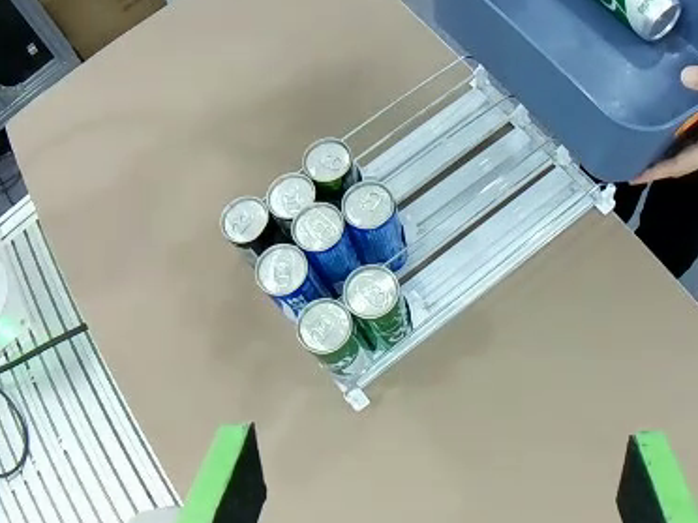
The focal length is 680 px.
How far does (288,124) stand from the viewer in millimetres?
869

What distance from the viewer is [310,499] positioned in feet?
2.272

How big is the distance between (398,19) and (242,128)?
26.5 centimetres

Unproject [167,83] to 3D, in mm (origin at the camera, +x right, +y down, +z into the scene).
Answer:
(-266, -255, 936)

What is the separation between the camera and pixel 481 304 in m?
0.733

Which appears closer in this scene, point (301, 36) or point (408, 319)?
point (408, 319)

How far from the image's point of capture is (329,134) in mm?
853

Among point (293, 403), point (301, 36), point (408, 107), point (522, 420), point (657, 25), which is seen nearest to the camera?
point (657, 25)

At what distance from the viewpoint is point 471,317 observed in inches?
28.75

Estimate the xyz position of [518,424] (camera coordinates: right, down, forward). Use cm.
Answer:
(17.6, 17.2, 67.9)

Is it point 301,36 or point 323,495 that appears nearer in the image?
point 323,495

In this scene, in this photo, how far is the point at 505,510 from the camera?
65.0 cm

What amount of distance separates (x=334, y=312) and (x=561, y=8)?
0.376m

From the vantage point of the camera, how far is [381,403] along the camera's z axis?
715 mm

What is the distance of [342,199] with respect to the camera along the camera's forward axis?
2.144 feet

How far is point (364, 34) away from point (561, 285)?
0.444 metres

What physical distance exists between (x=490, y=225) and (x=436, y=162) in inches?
4.22
